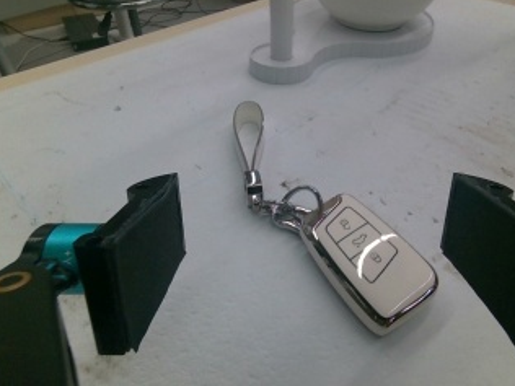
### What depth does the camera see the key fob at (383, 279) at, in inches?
5.9 in

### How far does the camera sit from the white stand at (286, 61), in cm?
31.1 cm

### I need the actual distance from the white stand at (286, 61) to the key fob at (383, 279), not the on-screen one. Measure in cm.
22.5 cm

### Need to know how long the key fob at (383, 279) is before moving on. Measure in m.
0.062 m

